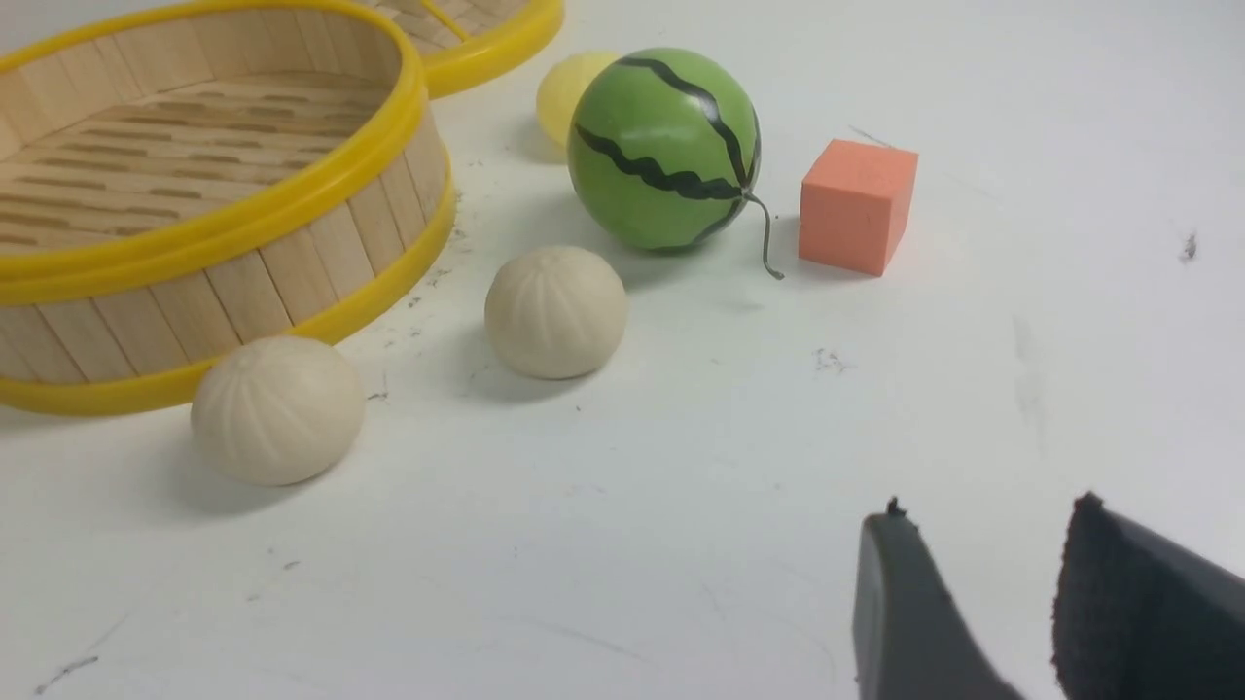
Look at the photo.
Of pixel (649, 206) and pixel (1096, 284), pixel (649, 206) is higher.
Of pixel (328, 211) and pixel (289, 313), pixel (328, 211) is higher.
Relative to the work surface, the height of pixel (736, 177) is 0.04 m.
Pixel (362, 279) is 0.02 m above the work surface.
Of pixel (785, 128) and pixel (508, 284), pixel (785, 128) is lower.
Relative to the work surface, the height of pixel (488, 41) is 0.02 m.
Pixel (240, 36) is 0.05 m above the work surface.
